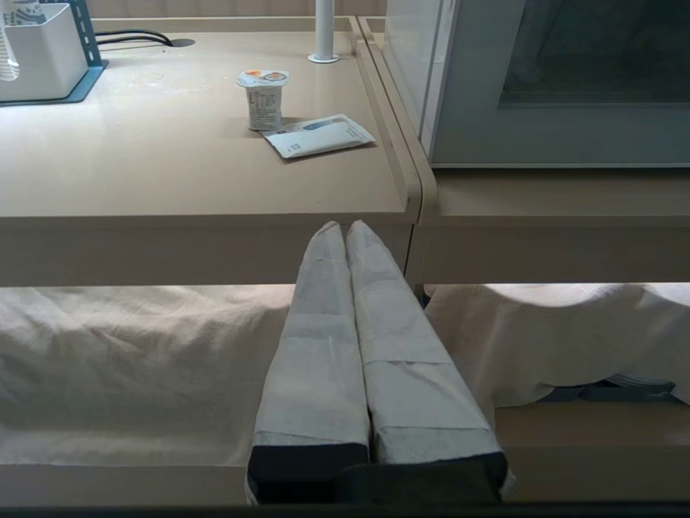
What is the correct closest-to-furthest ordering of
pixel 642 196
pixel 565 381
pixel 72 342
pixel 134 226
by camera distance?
1. pixel 134 226
2. pixel 642 196
3. pixel 72 342
4. pixel 565 381

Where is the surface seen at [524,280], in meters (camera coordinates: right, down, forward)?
(0.204, 0.026, 0.557)

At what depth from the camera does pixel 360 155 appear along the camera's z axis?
0.56 m

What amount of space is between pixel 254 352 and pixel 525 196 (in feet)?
1.53

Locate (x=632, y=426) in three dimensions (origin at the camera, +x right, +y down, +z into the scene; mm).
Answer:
(517, 302, 884)

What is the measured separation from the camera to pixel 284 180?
512 mm

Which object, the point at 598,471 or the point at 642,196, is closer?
the point at 642,196

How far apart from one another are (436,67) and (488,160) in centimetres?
11.6

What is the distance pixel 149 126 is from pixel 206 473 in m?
0.58

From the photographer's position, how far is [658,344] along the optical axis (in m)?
0.81

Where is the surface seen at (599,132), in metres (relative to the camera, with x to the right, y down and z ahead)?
(0.266, -0.132, 0.516)

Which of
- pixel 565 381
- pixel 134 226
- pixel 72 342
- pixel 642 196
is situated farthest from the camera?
pixel 565 381

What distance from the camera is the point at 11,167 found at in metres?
0.51

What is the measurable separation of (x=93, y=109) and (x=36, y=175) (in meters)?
0.19

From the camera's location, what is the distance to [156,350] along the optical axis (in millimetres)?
744

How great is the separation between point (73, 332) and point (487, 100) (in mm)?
702

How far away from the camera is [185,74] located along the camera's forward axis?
77.1 centimetres

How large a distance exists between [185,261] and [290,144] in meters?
0.19

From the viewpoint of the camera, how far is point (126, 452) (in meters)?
0.77

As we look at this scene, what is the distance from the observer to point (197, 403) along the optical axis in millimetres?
775

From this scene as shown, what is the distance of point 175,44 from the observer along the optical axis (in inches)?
35.35

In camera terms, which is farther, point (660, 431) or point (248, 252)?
point (660, 431)

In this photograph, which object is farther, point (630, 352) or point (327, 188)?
point (630, 352)
